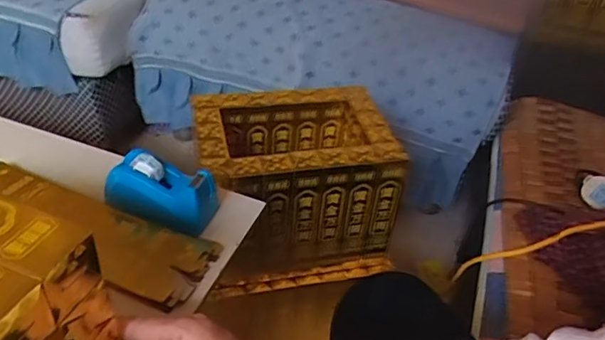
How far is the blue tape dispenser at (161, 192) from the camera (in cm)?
56.0
